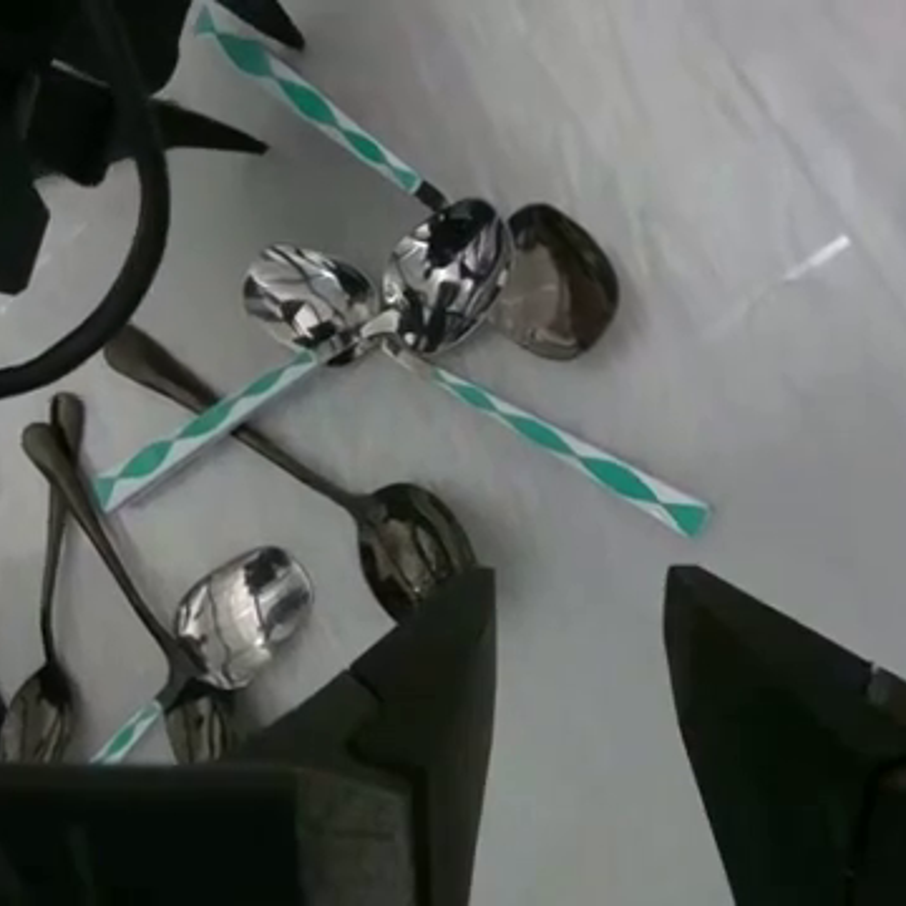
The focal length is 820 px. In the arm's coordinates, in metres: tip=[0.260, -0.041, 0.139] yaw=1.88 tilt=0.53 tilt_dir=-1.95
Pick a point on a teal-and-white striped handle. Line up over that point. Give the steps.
Teal-and-white striped handle: pixel (637, 489)
Going straight down, the gripper lands at: (738, 507)
Offset right in the image ~ -0.028 m
Offset up in the image ~ 0.005 m
Image right, in the arm's axes = (cos(yaw), sin(yaw)) = (cos(1.88), sin(1.88)) = (-0.304, 0.953)
Image up, in the arm's axes = (-sin(yaw), cos(yaw)) = (-0.953, -0.304)
Move = offset right * image right + offset up * image up = -0.028 * (-0.304, 0.953) + 0.005 * (-0.953, -0.304) = (0.004, -0.028) m
Target = tip + move = (0.260, -0.041) + (0.004, -0.028) = (0.264, -0.069) m
Distance to move = sqrt(0.004**2 + (-0.028)**2) = 0.028 m
Lined up before moving (within 0.02 m)? 0.028 >= 0.02, so no
